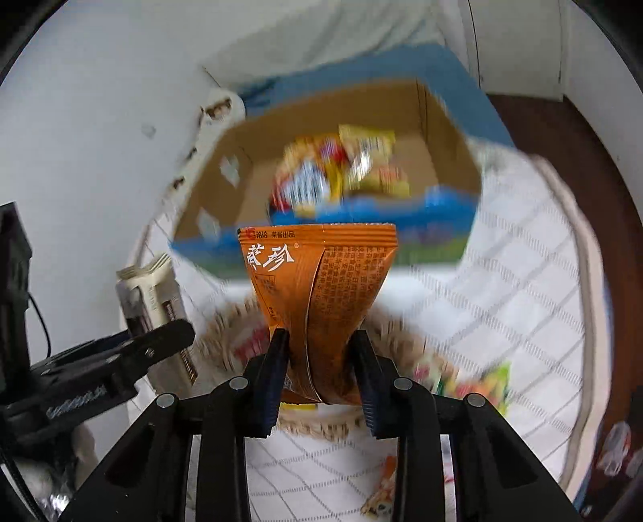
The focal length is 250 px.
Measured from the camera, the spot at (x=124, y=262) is 0.85 m away.
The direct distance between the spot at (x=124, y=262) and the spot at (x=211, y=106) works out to 0.99 m.
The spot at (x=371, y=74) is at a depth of 0.92 m.
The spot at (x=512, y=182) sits 0.25 m from the camera.
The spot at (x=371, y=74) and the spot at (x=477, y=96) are 0.53 m apart.
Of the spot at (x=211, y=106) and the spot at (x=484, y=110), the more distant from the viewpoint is the spot at (x=211, y=106).
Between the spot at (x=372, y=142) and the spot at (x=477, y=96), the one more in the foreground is the spot at (x=372, y=142).
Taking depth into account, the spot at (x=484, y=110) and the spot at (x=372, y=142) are 0.75 m apart.
